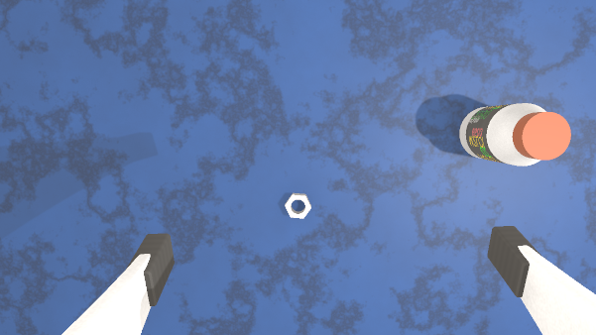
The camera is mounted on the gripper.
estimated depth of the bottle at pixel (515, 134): 27.3 centimetres.
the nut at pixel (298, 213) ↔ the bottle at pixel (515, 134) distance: 17.4 centimetres.
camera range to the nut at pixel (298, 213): 36.0 centimetres.
